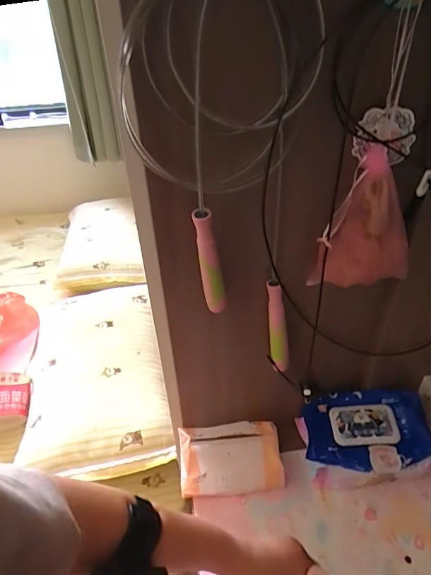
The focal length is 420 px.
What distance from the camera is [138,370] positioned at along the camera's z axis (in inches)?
42.67

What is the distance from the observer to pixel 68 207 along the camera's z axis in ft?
6.229

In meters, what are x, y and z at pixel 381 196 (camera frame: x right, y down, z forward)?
(0.168, -0.093, 0.425)

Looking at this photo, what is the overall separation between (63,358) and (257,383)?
680 mm

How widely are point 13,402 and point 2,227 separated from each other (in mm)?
976

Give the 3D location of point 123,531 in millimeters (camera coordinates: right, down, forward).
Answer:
(-90, 237, 408)

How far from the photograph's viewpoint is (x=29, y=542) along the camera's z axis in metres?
0.293

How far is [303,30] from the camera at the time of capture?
0.329 m

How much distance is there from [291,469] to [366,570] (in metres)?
0.167

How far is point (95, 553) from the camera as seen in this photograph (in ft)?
1.262

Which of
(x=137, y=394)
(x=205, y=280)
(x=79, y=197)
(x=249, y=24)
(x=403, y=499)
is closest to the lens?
(x=249, y=24)

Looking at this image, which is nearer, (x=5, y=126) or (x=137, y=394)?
(x=137, y=394)

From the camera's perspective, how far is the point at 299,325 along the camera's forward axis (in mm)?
560

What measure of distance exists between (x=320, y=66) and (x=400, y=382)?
0.515m

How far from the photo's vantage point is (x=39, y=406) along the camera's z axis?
3.519 feet

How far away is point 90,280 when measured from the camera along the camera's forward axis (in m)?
1.344

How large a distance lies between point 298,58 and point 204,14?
0.083 meters

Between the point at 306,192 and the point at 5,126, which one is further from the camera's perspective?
the point at 5,126

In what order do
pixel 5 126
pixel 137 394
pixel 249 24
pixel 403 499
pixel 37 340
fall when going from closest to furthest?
1. pixel 249 24
2. pixel 403 499
3. pixel 137 394
4. pixel 37 340
5. pixel 5 126

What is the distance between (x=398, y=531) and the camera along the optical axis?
611 mm

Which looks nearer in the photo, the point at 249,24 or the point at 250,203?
the point at 249,24

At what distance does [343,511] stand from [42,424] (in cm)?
72.3

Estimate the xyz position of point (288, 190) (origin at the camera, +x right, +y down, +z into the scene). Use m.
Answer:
(0.076, -0.101, 0.436)
